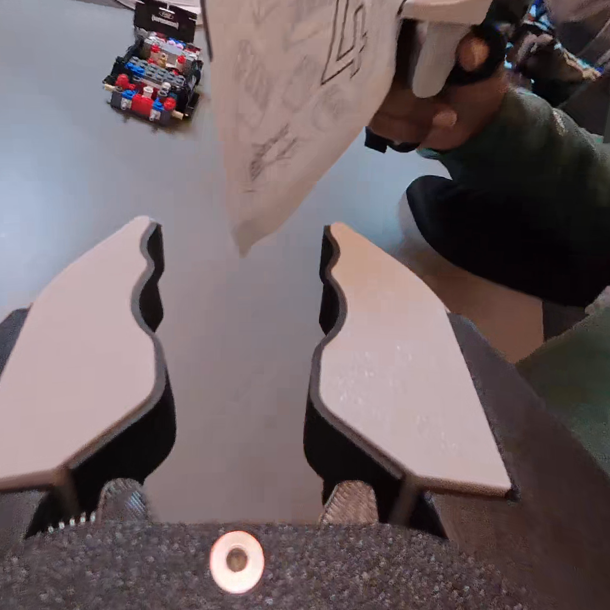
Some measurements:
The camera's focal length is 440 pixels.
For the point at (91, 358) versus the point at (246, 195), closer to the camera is the point at (91, 358).
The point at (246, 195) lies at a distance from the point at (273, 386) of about 12.8 cm.
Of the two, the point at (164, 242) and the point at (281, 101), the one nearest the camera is the point at (281, 101).
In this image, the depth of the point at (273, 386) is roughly 23.8 cm.
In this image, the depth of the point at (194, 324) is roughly 23.6 cm.
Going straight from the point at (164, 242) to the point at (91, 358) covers 19.9 cm.
